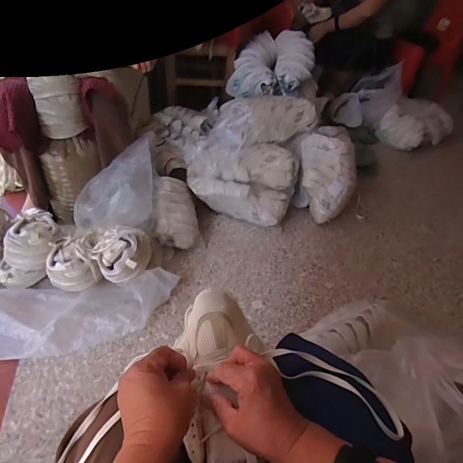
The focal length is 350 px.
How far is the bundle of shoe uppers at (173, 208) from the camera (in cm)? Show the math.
Edges: (176, 178), (175, 247)
Physical size ≈ 23.5 cm
Size in the image = √((176 − 175)² + (247 − 178)²) = 69 px
Distance = focal length × physical size ÷ size in the image = 350 × 23.5 ÷ 69 = 119.2 cm
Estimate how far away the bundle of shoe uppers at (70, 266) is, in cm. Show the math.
Edges: (65, 237), (79, 291)
Physical size ≈ 15.4 cm
Size in the image = √((79 − 65)² + (291 − 237)²) = 56 px
Distance = focal length × physical size ÷ size in the image = 350 × 15.4 ÷ 56 = 96.2 cm
